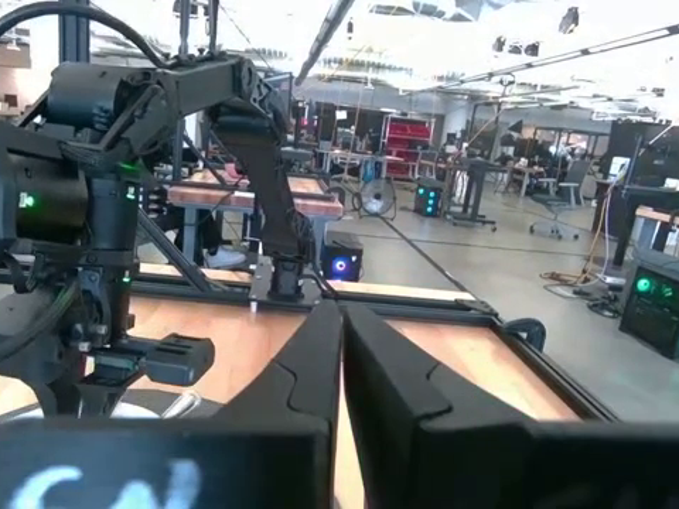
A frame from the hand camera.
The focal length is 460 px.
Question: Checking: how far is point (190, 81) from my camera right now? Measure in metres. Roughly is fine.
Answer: That's 0.33 metres.

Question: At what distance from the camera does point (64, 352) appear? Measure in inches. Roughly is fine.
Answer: 10 inches.

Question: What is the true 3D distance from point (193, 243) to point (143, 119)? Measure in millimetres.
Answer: I'd say 1867 millimetres.

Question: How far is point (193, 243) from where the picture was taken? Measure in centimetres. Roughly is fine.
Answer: 206 centimetres from the camera.

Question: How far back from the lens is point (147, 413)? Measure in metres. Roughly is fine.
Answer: Roughly 0.46 metres.

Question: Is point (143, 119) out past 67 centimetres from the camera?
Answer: No

